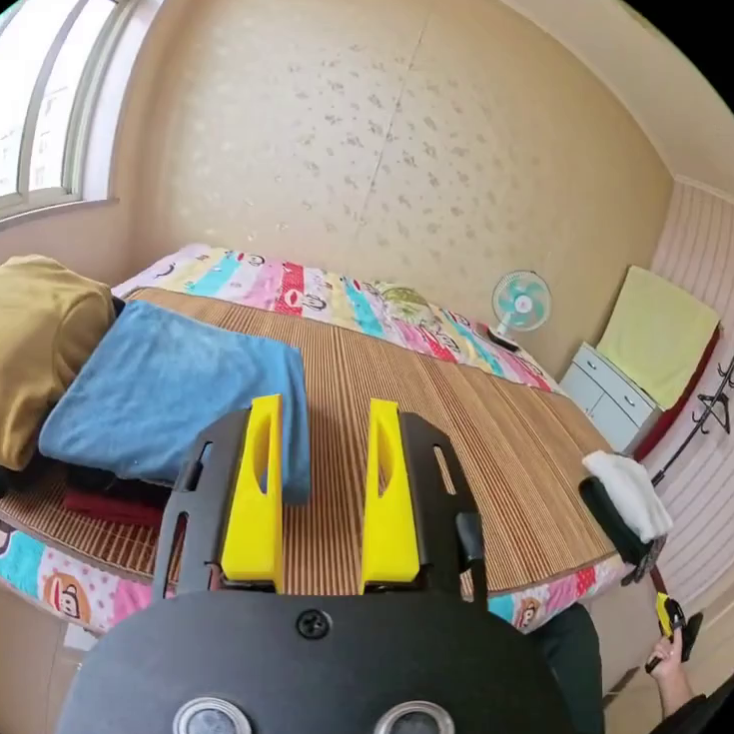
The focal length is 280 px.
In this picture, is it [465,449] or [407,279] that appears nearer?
[465,449]

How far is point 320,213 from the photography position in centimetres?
147.3

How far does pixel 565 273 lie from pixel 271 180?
6.993ft

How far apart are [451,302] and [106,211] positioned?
2165 millimetres

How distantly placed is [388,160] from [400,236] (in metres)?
0.46

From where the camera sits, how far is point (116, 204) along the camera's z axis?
1026 millimetres

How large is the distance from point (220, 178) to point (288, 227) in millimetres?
493

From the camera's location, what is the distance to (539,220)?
1.66m

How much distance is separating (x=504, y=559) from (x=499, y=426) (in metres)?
0.44

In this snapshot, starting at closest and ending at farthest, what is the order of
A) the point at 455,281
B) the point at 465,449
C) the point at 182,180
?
the point at 465,449 → the point at 182,180 → the point at 455,281

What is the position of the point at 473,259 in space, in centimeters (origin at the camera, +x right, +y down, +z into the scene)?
(70.7, -71.1, 174.8)

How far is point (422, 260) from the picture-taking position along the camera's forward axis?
1707 mm

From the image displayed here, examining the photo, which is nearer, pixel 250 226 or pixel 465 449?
pixel 465 449

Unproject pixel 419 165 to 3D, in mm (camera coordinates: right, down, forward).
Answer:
(339, -1175, 1429)

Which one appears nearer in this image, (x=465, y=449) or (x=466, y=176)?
(x=465, y=449)

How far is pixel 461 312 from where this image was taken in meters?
1.91

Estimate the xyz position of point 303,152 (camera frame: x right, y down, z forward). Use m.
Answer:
(-0.302, -1.194, 1.294)

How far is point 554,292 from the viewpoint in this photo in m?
1.94

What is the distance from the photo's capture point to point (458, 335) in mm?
1476

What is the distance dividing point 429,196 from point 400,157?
11.11 inches

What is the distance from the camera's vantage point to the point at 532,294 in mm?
1565

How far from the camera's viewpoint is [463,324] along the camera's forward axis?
5.799 ft

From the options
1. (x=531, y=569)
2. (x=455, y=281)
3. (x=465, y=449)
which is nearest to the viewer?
(x=531, y=569)
